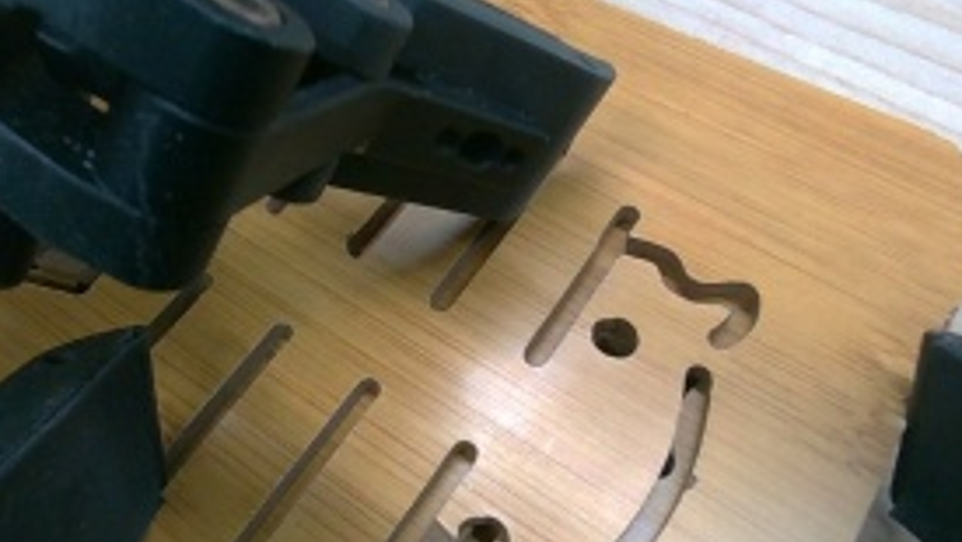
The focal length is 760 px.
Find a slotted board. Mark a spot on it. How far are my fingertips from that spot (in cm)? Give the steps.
Where the fingertips would meet: at (516, 347), depth ≈ 11.2 cm
Slotted board: at (799, 194), depth ≈ 11.0 cm
Ahead = object depth - fingertip depth = 11.0 - 11.2 = -0.2 cm
Right of the fingertips ≈ 4.1 cm
Down from the fingertips ≈ -2.2 cm
Total distance = sqrt(ahead^2 + right^2 + down^2) = sqrt((-0.2)^2 + 4.1^2 + (-2.2)^2) = 4.7 cm
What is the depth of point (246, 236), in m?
0.11
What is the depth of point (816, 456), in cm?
9.4
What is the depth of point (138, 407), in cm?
7.9
